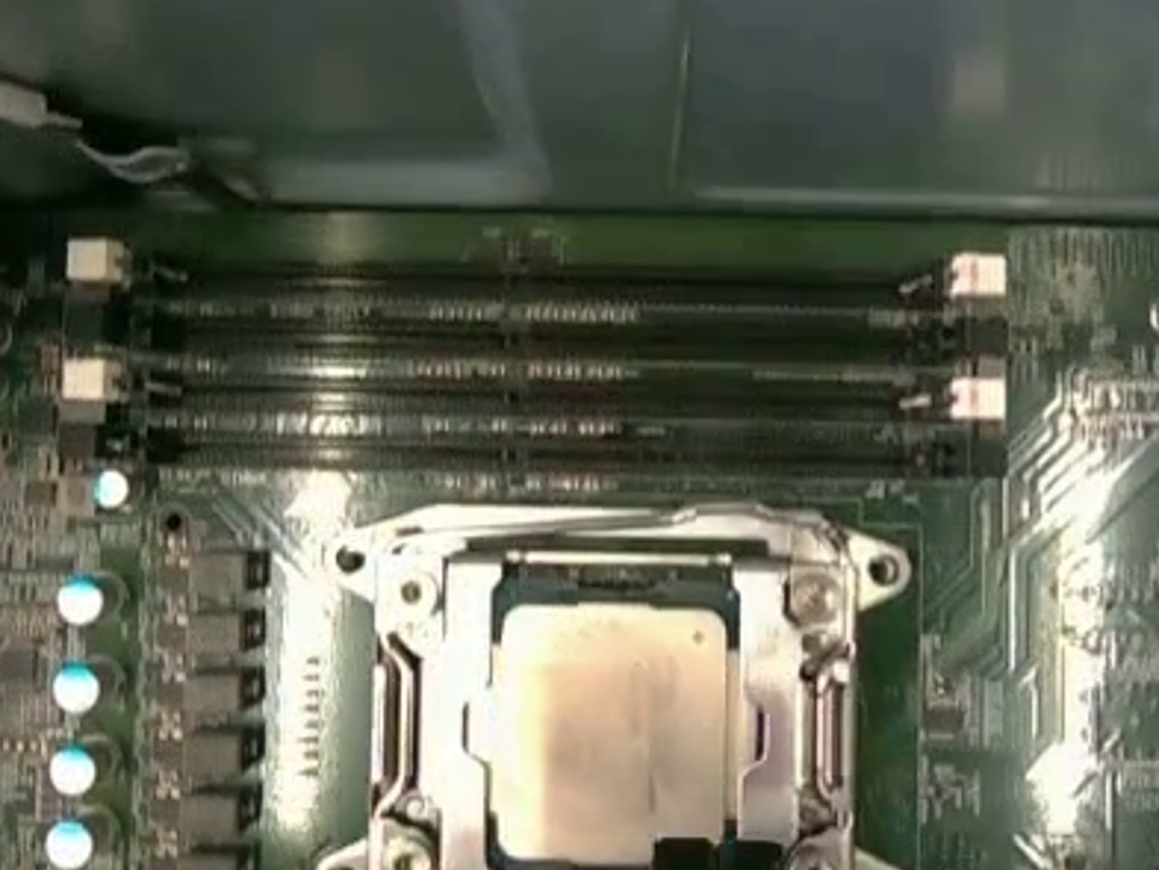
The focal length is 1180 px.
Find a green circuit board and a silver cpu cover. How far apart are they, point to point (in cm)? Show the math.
Green circuit board: pixel (1136, 679), depth ~ 20.7 cm
Silver cpu cover: pixel (606, 682), depth ~ 19.9 cm
Gap in the image plane ~ 9.4 cm
Depth gap = 20.7 - 19.9 = 0.8 cm
Total distance = sqrt(gap in the image plane**2 + depth gap**2) = sqrt(9.4**2 + 0.8**2) = 9.4 cm
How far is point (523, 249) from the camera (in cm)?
21.0
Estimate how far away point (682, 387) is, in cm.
20.8
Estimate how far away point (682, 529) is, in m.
0.206
